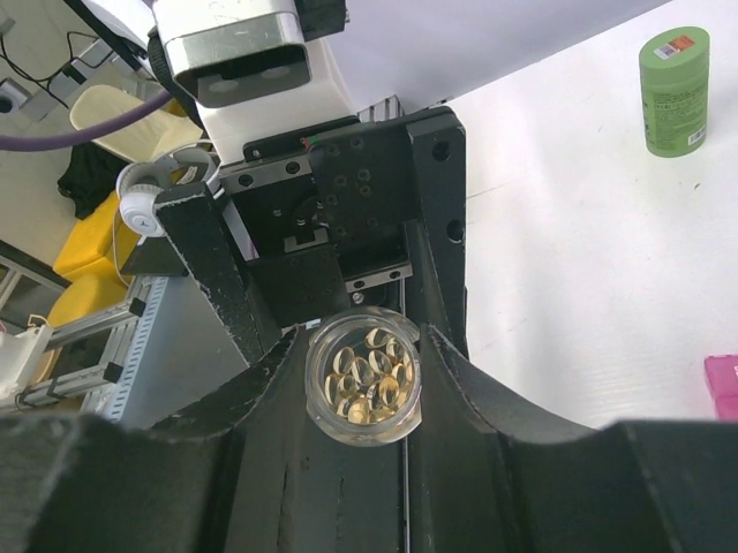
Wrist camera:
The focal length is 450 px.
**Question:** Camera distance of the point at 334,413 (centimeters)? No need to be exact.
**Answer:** roughly 13 centimeters

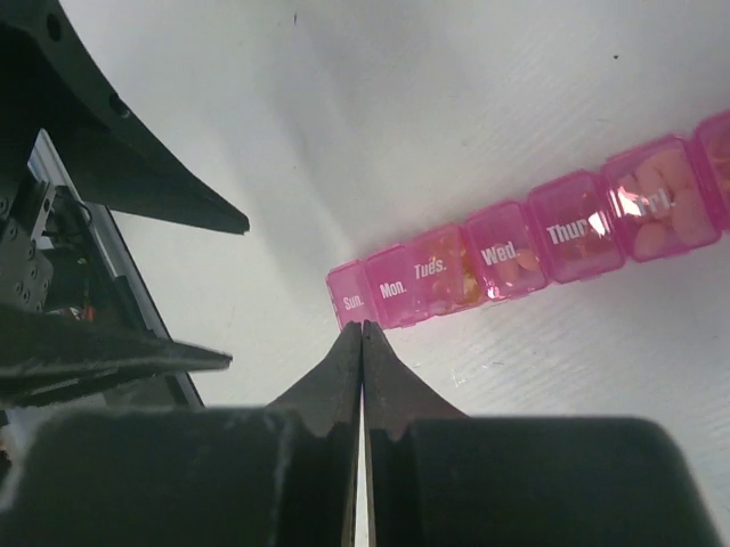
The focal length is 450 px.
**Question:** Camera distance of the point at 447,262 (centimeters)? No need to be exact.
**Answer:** roughly 20 centimeters

